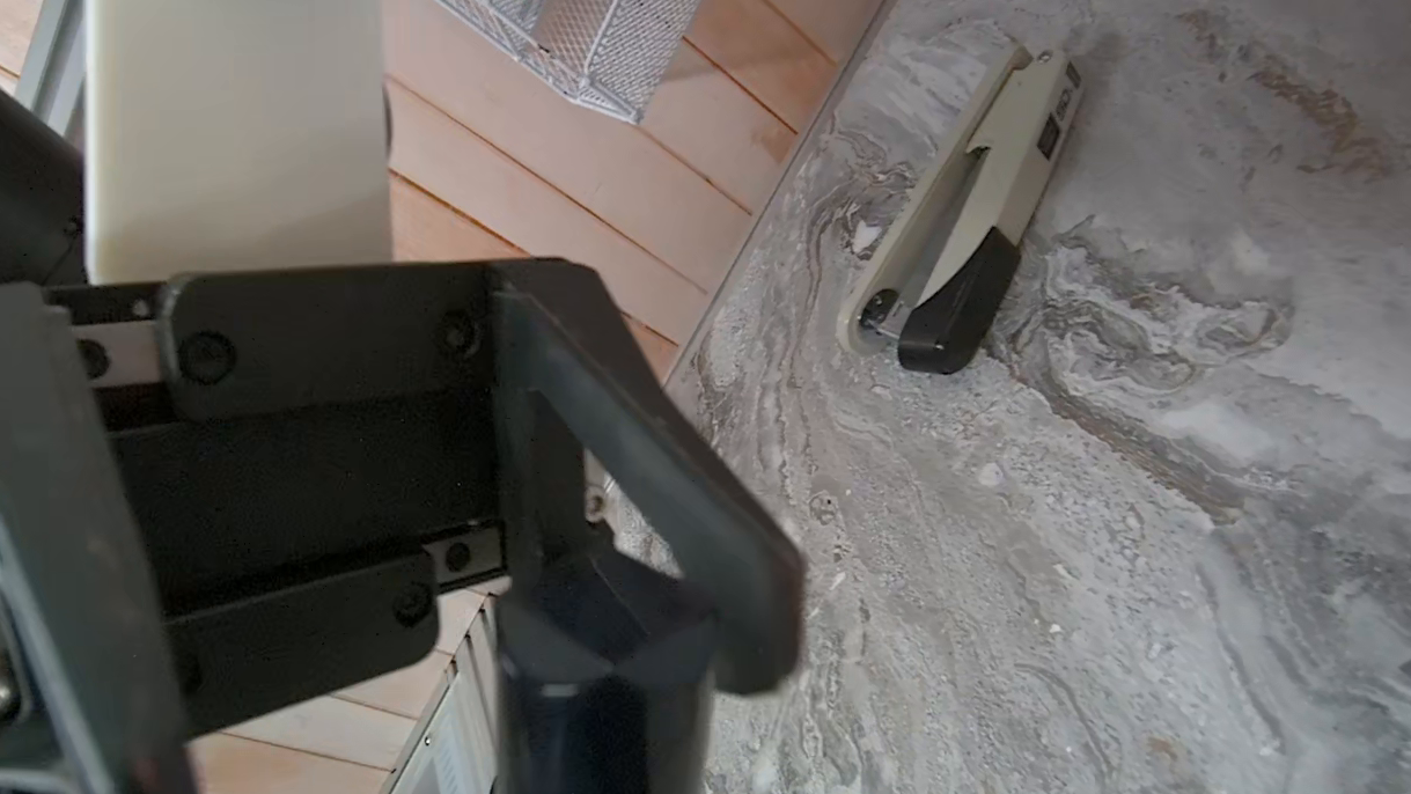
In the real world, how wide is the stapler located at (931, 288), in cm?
5.6cm
